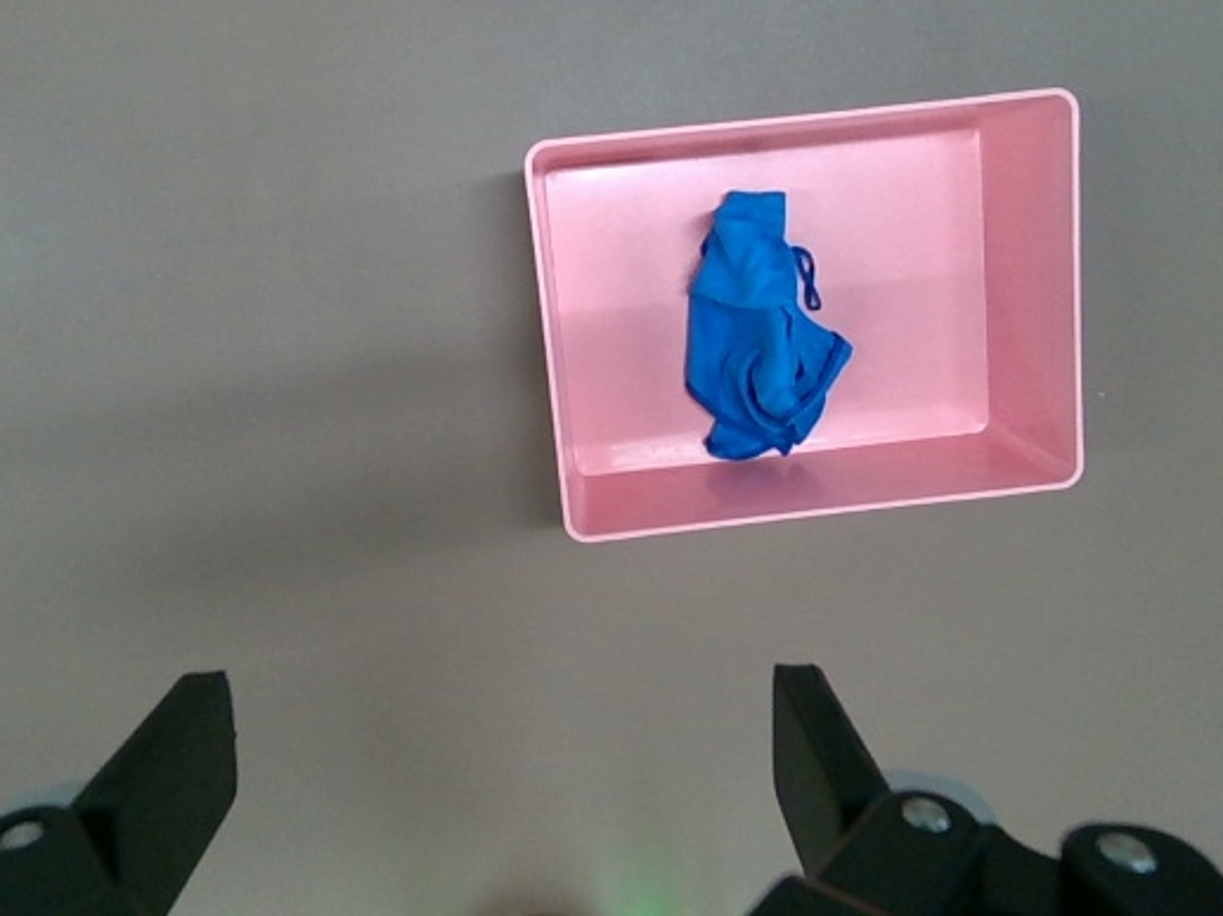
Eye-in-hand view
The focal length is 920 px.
Toward the pink bin at (933, 211), the cloth at (760, 360) must move in the image in this vertical direction: up.
For the pink bin at (933, 211) to be centred across the width of the image, it must move to the left.
